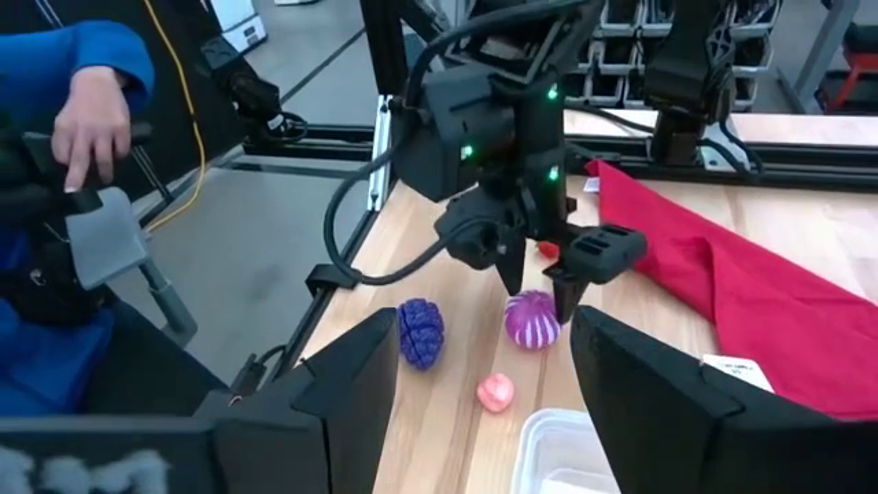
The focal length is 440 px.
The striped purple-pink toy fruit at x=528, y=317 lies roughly 288 mm from the fingertips.
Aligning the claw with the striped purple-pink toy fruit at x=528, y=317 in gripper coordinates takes 66 mm right and 136 mm down.
